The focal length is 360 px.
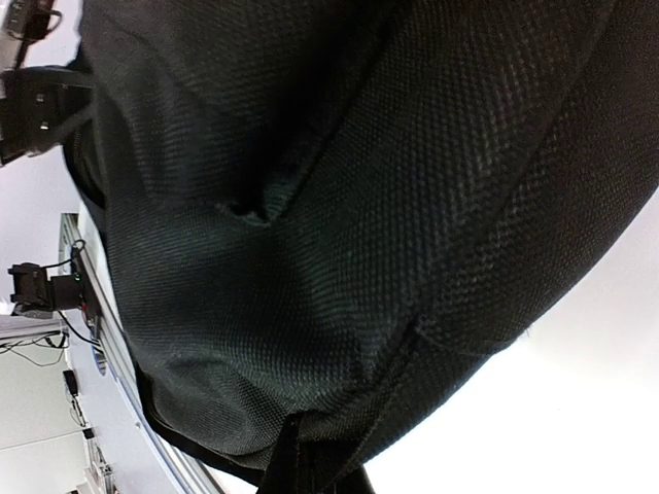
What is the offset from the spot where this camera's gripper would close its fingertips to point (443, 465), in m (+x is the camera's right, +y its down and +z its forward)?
(0.065, 0.069, 0.069)

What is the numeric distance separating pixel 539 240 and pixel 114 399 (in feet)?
2.103

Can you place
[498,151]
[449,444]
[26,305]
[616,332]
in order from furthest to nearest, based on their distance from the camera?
[26,305] > [449,444] > [616,332] > [498,151]

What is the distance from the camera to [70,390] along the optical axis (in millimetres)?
721

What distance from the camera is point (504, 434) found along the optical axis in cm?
14.3

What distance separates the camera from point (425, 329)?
0.076 m

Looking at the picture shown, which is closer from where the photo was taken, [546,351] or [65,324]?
[546,351]

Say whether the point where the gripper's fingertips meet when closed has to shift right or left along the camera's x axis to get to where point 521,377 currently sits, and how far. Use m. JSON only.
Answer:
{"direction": "right", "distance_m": 0.090}

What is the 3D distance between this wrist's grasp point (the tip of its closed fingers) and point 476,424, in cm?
10.3

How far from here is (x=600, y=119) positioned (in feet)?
0.210

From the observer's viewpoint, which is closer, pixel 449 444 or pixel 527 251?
pixel 527 251

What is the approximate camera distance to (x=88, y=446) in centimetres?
71.0

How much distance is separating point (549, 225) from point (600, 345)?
9.4 centimetres

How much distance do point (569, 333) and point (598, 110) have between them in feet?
0.335

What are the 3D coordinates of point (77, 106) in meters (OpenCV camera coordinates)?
(-0.180, -0.104, 0.204)

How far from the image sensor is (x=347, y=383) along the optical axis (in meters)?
0.083

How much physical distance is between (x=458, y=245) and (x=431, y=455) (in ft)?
0.505

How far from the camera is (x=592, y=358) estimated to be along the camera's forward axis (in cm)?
11.8

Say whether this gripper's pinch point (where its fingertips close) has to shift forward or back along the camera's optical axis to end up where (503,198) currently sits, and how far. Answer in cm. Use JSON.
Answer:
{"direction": "back", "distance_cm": 2.5}

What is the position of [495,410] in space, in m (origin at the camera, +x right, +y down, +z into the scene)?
(0.085, 0.079, 0.146)

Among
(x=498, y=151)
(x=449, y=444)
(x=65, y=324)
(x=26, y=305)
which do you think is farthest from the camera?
(x=65, y=324)

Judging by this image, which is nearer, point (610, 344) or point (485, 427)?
point (610, 344)

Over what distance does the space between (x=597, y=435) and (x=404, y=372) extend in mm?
127

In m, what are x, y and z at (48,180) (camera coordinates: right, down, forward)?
(-0.544, -0.134, 0.553)

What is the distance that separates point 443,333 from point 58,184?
76.4 cm

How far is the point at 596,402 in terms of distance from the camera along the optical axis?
0.115 metres

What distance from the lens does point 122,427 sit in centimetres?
49.6
